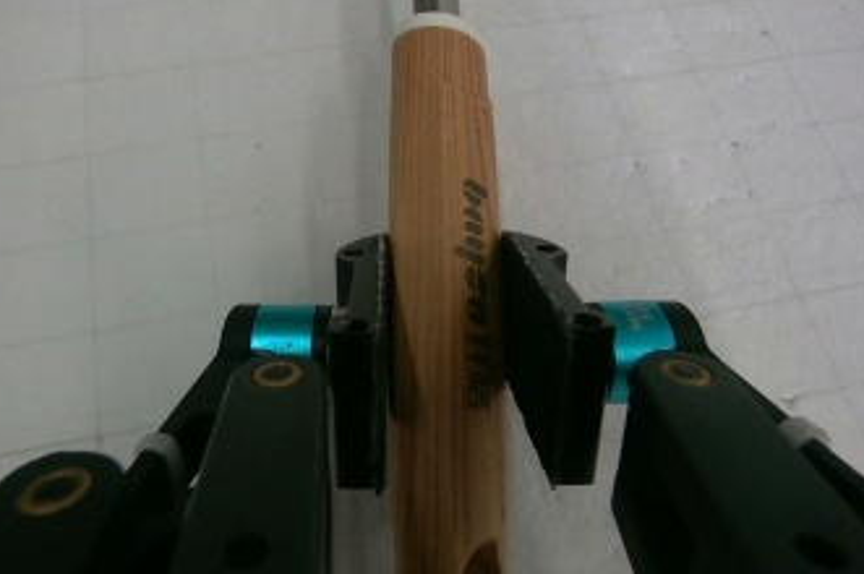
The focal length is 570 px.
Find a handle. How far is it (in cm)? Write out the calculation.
Location: (445, 228)
Endpoints: (396, 294), (497, 293)
Apparent size = √((497 − 396)² + (294 − 293)²) = 101 px
Actual size ≈ 1.5 cm
Distance = focal length × actual size / apparent size = 570 × 1.5 / 101 = 8.5 cm
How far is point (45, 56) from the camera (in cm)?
13.0
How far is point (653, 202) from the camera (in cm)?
12.5
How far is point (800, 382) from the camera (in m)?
0.113
